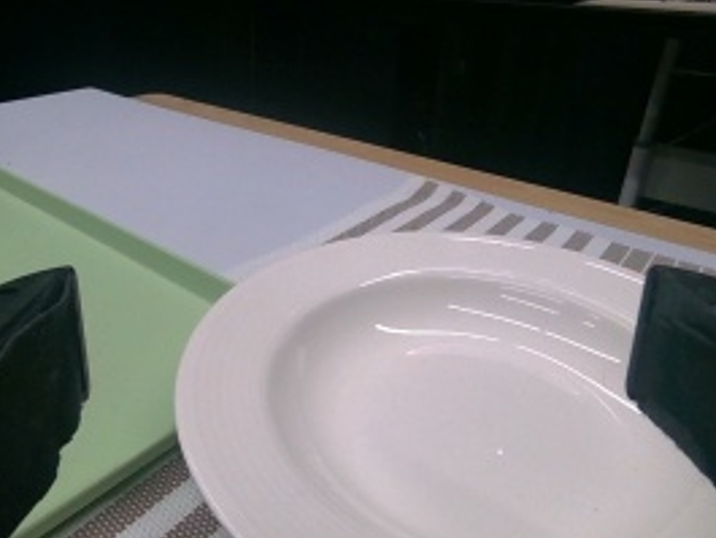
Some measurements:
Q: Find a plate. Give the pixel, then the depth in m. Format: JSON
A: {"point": [460, 401], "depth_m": 0.24}
